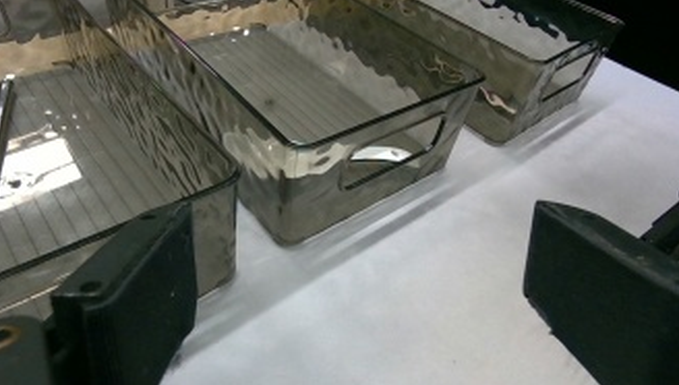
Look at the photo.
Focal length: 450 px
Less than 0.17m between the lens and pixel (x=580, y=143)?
no
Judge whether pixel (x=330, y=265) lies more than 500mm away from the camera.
no
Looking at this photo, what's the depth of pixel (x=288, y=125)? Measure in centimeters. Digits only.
34.3
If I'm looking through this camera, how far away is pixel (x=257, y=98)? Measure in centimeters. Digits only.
36.3
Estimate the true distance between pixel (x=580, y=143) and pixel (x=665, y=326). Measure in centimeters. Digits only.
37.0
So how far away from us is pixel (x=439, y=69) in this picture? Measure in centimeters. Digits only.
31.2
